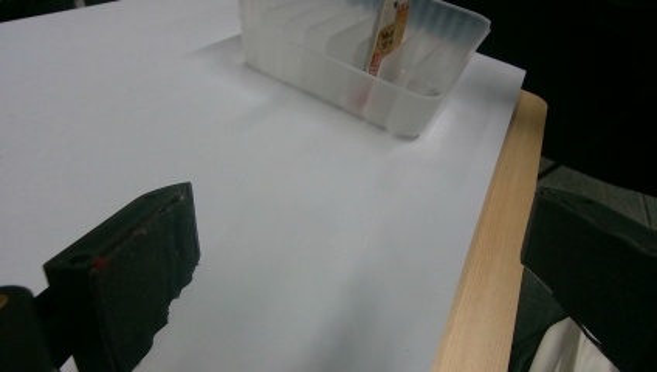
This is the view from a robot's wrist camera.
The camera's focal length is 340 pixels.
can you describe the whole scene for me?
a white surface with a light wood edge fills most of the view, and a clear ribbed plastic container with a colorful flat item inside sits near the top. two dark, worn gripper fingers come in from the left and right. past the table's edge it's mostly dark, with a bit of floor and something pale in the lower right corner.

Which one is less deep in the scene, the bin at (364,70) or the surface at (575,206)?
The surface at (575,206)

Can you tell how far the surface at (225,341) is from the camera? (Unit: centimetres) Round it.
17 cm

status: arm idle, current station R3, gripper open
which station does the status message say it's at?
station R3

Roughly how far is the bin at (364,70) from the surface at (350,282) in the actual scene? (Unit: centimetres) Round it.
20 cm

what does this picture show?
a white tabletop with a translucent plastic container on it, seen between the two dark jaws of a gripper.

